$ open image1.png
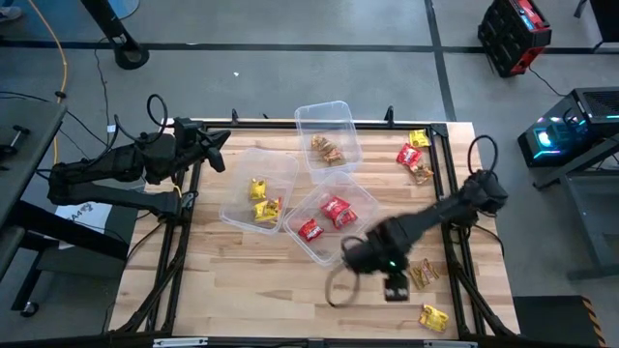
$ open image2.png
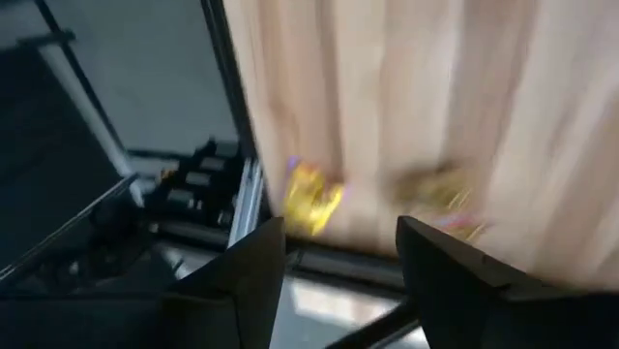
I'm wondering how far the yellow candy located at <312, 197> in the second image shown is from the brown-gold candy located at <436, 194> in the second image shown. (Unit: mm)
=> Approximately 126 mm.
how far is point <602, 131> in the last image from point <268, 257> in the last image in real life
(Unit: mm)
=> Approximately 259 mm.
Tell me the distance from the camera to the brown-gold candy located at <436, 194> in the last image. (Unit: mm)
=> Approximately 292 mm.
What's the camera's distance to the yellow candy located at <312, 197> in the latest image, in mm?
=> Approximately 339 mm.
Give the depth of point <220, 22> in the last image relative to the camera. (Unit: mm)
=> Approximately 258 mm.
